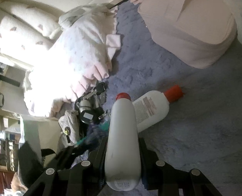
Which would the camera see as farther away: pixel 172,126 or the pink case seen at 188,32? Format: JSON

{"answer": "pixel 172,126"}

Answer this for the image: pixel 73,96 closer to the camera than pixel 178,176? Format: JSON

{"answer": false}

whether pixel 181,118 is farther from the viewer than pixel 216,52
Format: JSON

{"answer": true}

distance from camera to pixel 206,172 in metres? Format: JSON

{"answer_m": 0.12}

